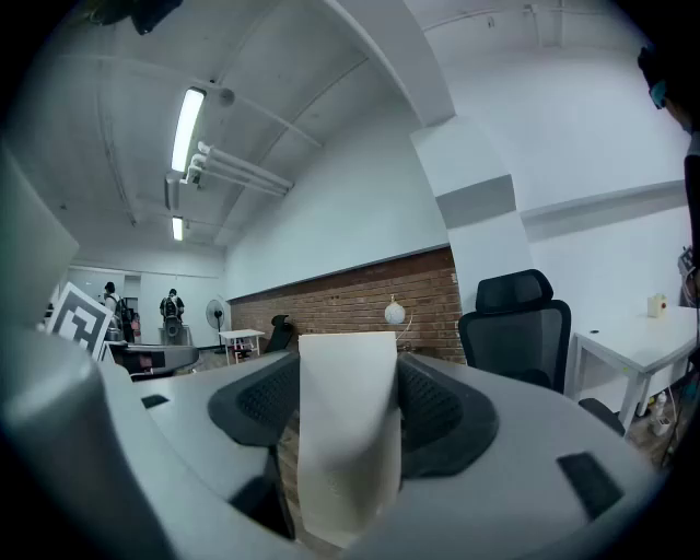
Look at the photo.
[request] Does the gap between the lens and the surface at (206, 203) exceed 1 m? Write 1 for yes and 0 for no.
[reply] 1
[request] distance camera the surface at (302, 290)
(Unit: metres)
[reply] 2.03 m
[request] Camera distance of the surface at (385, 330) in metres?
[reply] 1.28 m
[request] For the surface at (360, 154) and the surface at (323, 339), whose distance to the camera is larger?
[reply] the surface at (360, 154)
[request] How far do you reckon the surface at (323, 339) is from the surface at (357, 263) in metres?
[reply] 1.24 m
